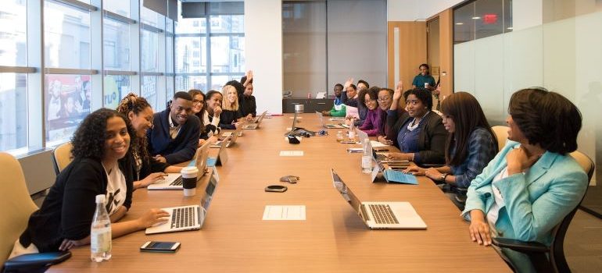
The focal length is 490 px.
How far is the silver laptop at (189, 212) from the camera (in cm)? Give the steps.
Opposite edges: (145, 234), (218, 174)
True size across the line of sight ≈ 38.4 cm
Size in the image = √((218 - 145)² + (234 - 174)²) = 94 px
Distance = focal length × true size / size in the image = 490 × 38.4 / 94 = 200.2 cm
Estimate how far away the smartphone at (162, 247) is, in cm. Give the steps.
Opposite edges: (140, 246), (180, 247)
True size across the line of sight ≈ 13.4 cm
Size in the image = √((180 - 140)² + (247 - 246)²) = 40 px
Distance = focal length × true size / size in the image = 490 × 13.4 / 40 = 164.2 cm
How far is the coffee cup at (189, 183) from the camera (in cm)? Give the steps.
Opposite edges: (189, 166), (189, 196)
True size across the line of sight ≈ 15.2 cm
Size in the image = 196 - 166 = 30 px
Distance = focal length × true size / size in the image = 490 × 15.2 / 30 = 248.3 cm
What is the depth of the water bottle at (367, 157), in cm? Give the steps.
Opposite edges: (367, 137), (366, 172)
True size across the line of sight ≈ 21.8 cm
Size in the image = √((367 - 366)² + (172 - 137)²) = 35 px
Distance = focal length × true size / size in the image = 490 × 21.8 / 35 = 305.2 cm
